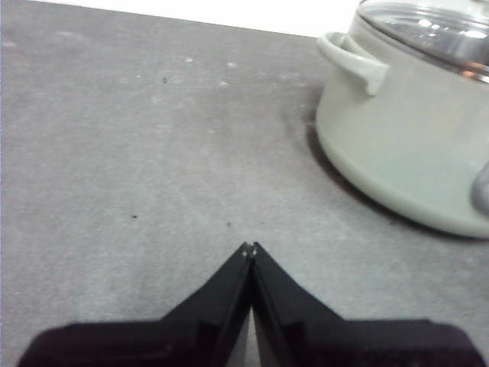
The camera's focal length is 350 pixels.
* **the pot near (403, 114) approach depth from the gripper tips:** 5.5 inches
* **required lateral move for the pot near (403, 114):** Right
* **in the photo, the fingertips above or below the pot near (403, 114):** Below
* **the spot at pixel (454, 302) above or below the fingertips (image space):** Below
